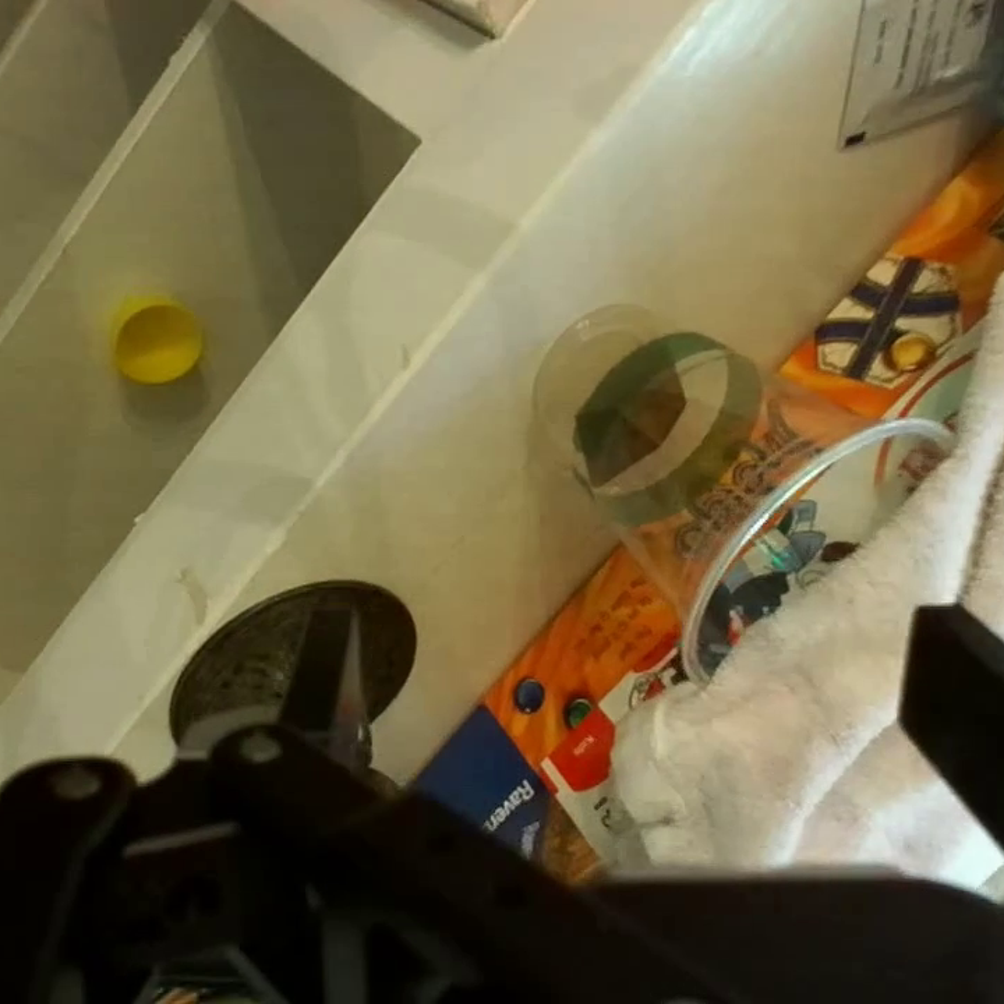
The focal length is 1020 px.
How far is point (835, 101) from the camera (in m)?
0.328
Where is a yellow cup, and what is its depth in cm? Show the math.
Pixel: (156, 332)
Edge pixels: (110, 340), (202, 340)
Size in the image = 202 - 110 = 92 px
Actual size: about 5.8 cm
Depth = focal length * actual size / size in the image = 1020 * 5.8 / 92 = 64.3 cm
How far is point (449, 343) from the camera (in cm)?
30.9
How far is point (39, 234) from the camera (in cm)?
89.8
